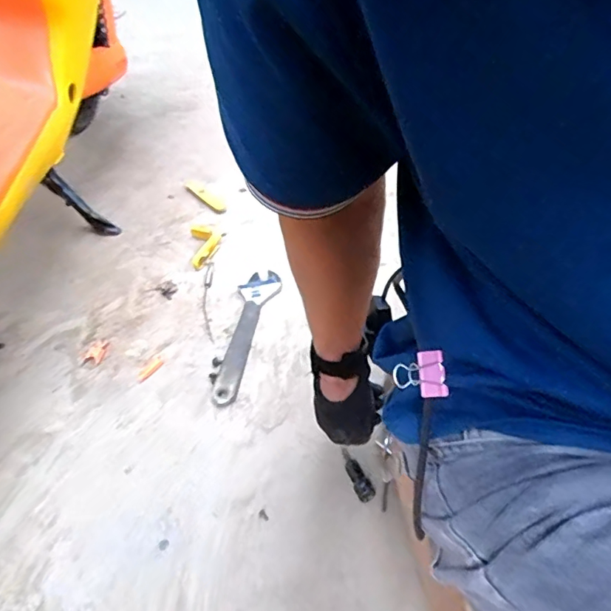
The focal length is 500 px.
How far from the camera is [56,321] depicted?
86.5cm

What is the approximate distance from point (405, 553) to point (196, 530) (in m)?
0.247

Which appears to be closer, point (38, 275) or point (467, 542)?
point (467, 542)

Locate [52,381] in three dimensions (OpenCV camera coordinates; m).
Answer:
(-0.378, 0.112, 0.770)

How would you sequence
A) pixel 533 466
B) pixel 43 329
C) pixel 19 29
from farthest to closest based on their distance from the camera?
pixel 19 29, pixel 43 329, pixel 533 466

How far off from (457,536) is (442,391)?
0.075m

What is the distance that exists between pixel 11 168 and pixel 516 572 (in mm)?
853

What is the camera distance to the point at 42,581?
0.568 metres

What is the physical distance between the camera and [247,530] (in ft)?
1.991

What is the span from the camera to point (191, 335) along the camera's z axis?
837mm

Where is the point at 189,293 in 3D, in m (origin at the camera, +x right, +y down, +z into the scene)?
(-0.208, -0.023, 0.908)

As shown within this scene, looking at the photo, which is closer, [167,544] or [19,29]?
[167,544]

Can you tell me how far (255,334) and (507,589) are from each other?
25.00 inches

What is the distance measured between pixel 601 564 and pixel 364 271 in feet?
0.875

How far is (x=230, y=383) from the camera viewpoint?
29.25 inches

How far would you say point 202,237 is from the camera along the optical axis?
3.403 feet

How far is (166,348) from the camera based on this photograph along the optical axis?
82.0cm

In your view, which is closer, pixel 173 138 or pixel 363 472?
pixel 363 472

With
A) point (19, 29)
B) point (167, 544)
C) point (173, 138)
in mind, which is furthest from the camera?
point (173, 138)

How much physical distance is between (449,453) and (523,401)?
0.172ft

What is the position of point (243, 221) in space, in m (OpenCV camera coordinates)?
(-0.134, -0.185, 1.081)

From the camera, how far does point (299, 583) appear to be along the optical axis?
566mm

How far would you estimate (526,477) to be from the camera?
0.813 ft
